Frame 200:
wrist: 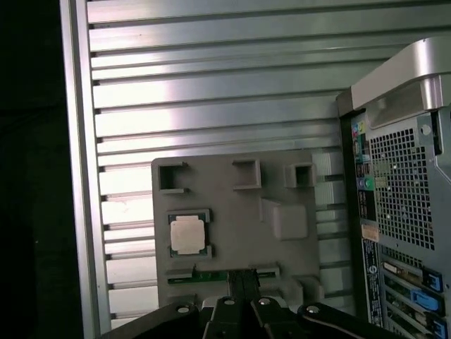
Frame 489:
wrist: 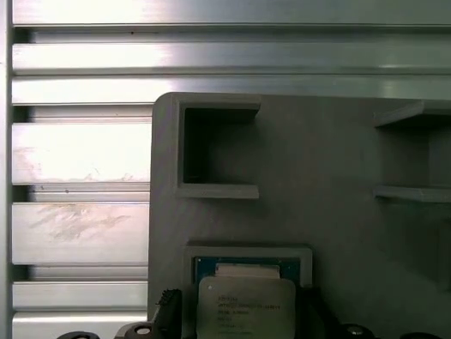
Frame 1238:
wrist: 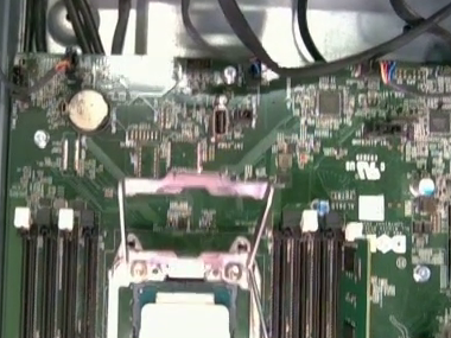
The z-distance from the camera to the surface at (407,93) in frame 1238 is 25 cm.
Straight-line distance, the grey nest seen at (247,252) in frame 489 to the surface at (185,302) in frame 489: 4 cm.
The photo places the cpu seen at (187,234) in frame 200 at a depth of 36 cm.
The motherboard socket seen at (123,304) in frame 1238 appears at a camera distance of 23 cm.
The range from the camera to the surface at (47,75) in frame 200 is 120 cm.
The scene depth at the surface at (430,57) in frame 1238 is 28 cm.
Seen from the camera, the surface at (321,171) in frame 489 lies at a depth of 17 cm.
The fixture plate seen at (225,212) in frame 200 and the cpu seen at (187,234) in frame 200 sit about 6 cm from each other.
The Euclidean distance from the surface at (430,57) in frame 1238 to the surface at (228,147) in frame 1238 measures 13 cm.
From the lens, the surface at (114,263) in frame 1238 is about 23 cm away.
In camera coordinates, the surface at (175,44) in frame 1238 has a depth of 26 cm.
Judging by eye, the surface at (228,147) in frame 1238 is 24 cm from the camera.
